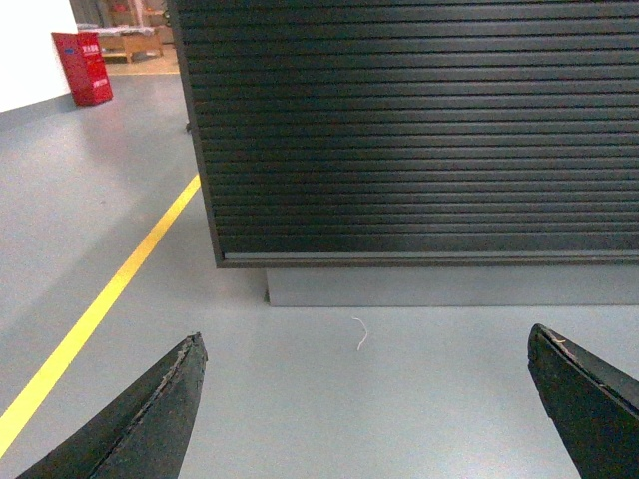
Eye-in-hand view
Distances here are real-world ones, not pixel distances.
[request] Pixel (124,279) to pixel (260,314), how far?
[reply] 42.4 centimetres.
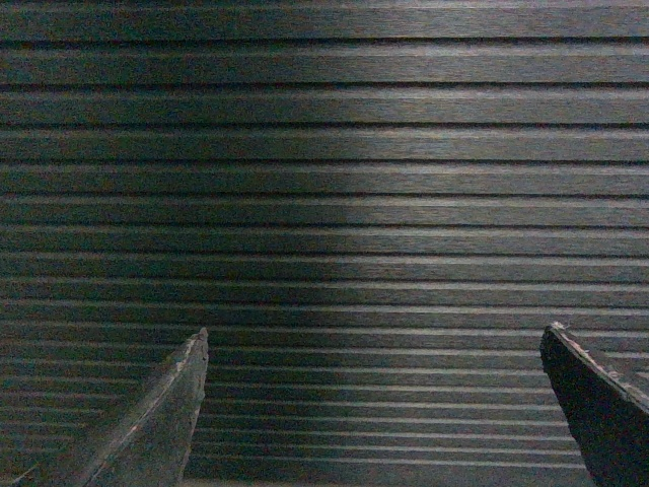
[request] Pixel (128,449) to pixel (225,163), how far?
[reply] 21.8 centimetres.
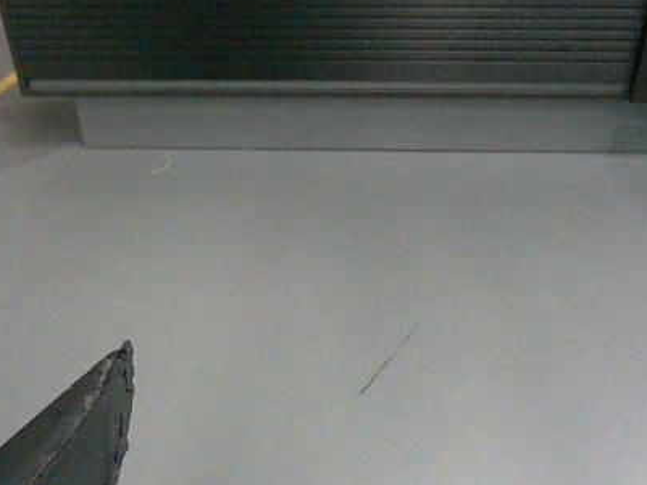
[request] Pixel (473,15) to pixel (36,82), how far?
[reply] 95.0 centimetres.
